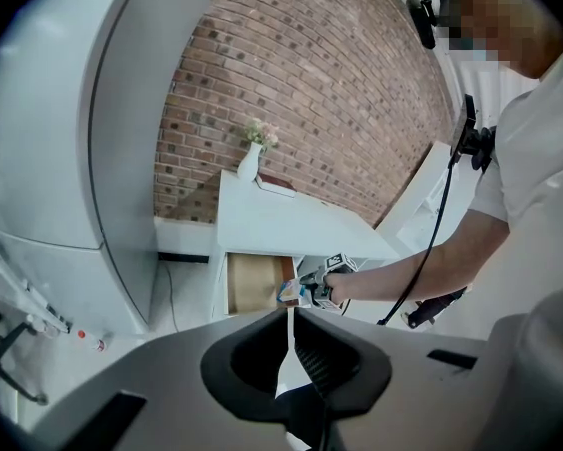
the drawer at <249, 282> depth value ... 623 mm
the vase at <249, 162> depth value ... 805 mm
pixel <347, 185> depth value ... 1300 mm
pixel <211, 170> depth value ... 865 mm
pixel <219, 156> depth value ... 832 mm
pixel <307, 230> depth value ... 699 mm
